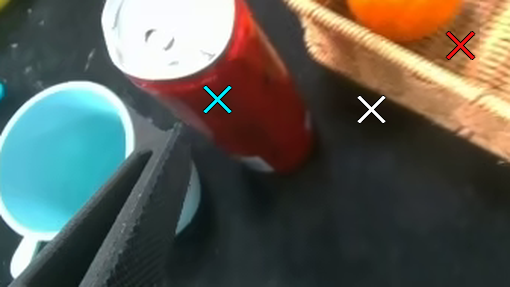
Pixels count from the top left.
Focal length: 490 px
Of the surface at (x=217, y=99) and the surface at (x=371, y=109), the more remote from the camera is the surface at (x=371, y=109).
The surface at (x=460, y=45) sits 29.7 cm from the camera.
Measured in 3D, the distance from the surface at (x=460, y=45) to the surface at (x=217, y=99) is 17.6 cm.
